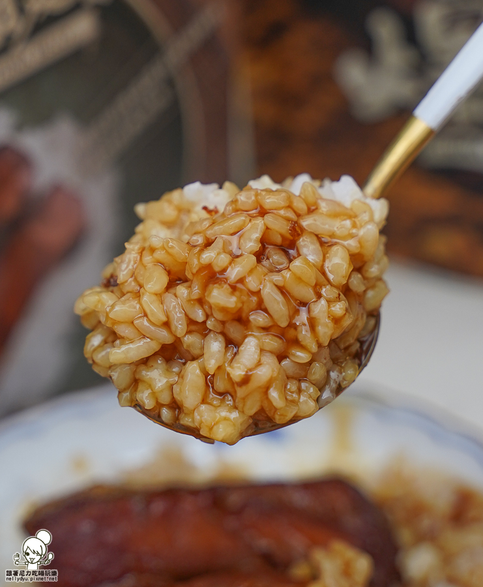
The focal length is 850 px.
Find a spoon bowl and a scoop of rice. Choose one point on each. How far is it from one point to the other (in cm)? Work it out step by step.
Spoon bowl: at (266, 424), depth ≈ 13.2 cm
Scoop of rice: at (239, 302), depth ≈ 12.3 cm
Difference in the image plane ≈ 1.9 cm
Depth difference = 13.2 − 12.3 = 0.9 cm
Distance = √(difference in the image plane² + depth difference²) = √(1.9² + 0.9²) = 2.1 cm
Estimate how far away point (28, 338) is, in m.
0.19
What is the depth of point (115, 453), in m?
0.18
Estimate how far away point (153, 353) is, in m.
0.13
